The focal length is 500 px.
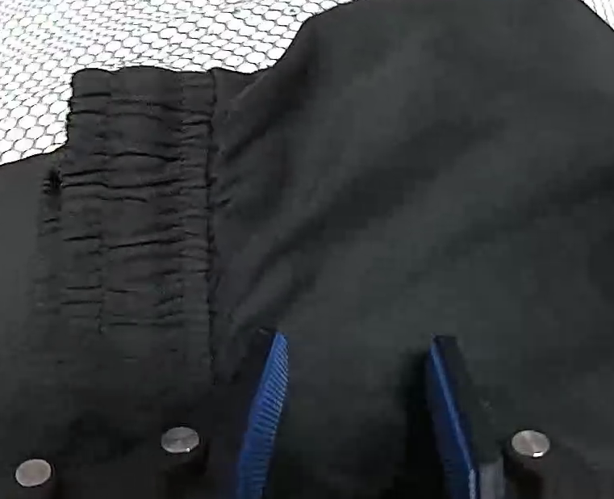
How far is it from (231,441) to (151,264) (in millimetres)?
74

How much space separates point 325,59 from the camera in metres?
0.18

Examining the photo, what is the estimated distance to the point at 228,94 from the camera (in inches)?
6.83

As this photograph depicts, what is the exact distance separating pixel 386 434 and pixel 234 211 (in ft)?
0.26

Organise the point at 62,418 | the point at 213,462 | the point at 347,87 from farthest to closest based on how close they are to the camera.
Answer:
the point at 347,87
the point at 62,418
the point at 213,462

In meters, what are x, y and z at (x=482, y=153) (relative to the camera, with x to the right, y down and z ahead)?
(0.060, -0.033, 0.162)

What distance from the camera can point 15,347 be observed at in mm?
130

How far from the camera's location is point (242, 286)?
0.14 metres

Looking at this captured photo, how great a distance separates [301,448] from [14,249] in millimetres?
112

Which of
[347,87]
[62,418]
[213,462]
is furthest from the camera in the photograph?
[347,87]

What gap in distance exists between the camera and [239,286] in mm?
141

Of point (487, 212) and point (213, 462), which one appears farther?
point (487, 212)

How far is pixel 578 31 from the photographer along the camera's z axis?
20.1cm

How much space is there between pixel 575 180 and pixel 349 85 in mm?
90

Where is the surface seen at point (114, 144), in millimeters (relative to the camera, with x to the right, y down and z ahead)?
(-64, -33, 153)

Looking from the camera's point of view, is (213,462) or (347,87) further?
(347,87)

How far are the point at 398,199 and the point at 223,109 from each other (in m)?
0.07

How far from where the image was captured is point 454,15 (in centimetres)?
19.4

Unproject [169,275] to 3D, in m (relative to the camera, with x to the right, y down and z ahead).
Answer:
(-0.040, 0.008, 0.141)

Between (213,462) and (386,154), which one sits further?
(386,154)

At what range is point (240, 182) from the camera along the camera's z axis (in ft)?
0.51

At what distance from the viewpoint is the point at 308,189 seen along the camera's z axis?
152mm

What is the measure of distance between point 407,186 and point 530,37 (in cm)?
10.8
